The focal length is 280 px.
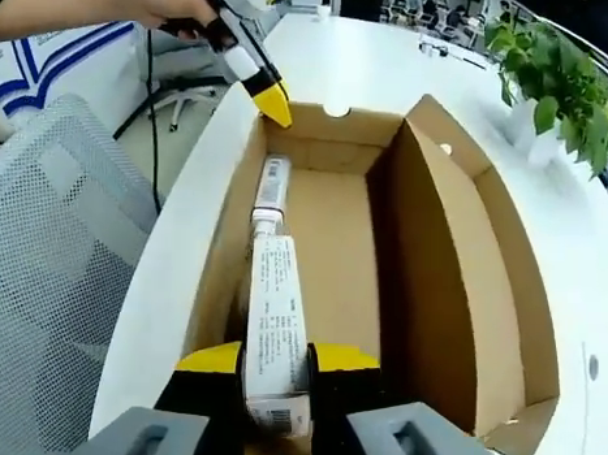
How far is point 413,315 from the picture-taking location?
0.646 feet

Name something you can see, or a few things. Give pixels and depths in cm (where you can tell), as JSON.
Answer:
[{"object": "grey mesh chair", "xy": [16, 307]}, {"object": "box", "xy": [439, 268], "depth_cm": 17.8}, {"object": "plant", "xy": [563, 73]}, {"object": "white printed soft tube", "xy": [272, 183], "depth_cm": 26.5}]

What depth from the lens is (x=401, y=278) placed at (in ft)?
0.74

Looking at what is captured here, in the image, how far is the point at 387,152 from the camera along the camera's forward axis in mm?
292

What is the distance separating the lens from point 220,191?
0.30 m

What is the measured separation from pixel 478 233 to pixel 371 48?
78.7 centimetres

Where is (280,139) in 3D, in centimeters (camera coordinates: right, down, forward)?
(-2.5, -9.6, 28.9)

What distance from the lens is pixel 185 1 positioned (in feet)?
0.54

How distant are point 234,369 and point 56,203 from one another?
0.22 meters

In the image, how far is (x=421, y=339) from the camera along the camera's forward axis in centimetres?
17.7

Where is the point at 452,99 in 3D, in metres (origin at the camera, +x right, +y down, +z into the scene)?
(0.370, -0.308, 0.548)

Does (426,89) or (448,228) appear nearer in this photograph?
(448,228)

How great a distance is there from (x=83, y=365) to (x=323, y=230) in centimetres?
28.7

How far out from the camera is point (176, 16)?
0.583 feet

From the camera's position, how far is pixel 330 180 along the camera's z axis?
12.44 inches

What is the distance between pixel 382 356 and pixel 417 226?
11.1cm

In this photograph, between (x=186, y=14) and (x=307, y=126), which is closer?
(x=186, y=14)
